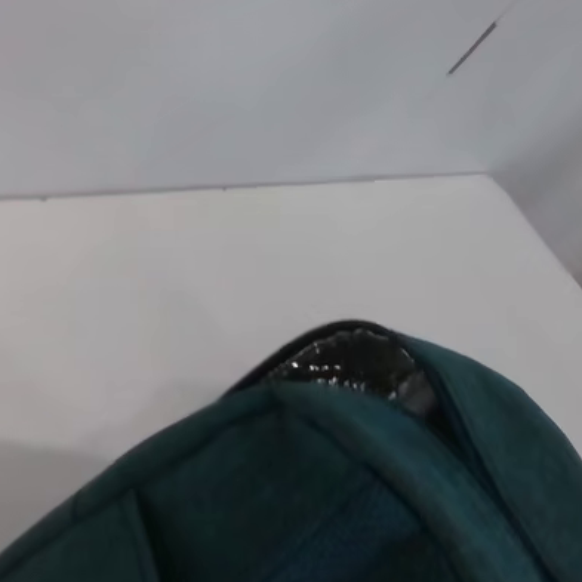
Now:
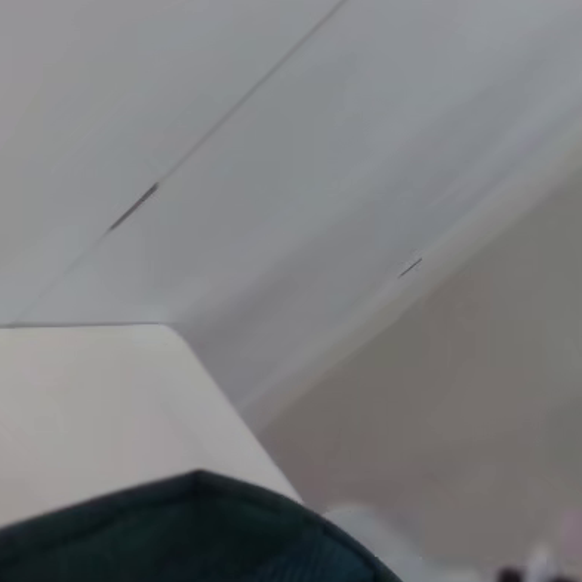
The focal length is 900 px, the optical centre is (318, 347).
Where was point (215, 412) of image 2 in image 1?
[540, 259]
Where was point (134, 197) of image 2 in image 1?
[473, 38]
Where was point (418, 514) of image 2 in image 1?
out of view
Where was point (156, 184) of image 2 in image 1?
[496, 21]
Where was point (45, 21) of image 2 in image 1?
out of view
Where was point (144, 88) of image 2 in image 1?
out of view
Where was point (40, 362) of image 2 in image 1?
[381, 212]
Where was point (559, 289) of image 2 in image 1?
out of view
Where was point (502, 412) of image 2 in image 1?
out of view
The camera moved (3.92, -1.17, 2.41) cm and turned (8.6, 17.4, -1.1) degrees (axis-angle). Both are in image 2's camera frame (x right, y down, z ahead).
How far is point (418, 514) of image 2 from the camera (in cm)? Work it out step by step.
In image 1: out of view, so can't triangulate
Depth by eye ≈ 179.8 cm
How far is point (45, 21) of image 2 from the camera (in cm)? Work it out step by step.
In image 1: out of view, so can't triangulate
Depth by eye ≈ 39.1 cm
